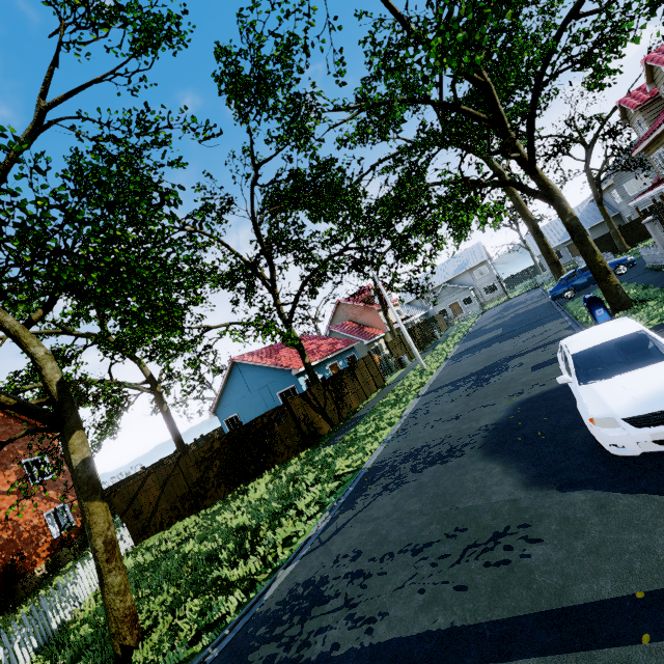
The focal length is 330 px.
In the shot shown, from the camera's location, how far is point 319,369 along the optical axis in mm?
26688

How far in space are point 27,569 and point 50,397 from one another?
14.0 m

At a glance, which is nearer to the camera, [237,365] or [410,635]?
[410,635]

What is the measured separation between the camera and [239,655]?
5055 mm

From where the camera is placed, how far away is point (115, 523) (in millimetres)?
21250

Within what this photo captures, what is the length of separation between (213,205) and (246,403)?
15.3 metres

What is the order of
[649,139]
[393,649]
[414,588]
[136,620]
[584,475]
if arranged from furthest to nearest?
[649,139] > [136,620] > [584,475] > [414,588] > [393,649]

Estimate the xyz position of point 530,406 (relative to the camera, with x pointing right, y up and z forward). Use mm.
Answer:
(5073, -1894, 8477)

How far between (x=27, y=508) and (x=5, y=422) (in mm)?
4703

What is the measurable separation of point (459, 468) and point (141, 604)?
843 centimetres

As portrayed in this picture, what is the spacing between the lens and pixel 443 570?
183 inches

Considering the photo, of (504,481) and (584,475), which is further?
(504,481)

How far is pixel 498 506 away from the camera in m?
5.38

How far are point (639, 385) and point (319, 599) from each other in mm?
5992

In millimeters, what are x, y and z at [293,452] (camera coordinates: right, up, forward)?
(-1814, -5634, 15477)

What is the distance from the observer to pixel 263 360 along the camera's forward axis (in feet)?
84.1

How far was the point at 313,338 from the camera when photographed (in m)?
33.5

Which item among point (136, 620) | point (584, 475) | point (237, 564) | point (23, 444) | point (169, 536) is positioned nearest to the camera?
point (584, 475)

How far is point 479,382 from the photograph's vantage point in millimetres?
12828

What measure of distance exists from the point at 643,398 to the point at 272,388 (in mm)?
22992

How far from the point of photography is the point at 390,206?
15625 mm

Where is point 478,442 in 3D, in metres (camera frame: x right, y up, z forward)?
(3.50, -2.64, 7.93)

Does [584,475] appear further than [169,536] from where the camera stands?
No
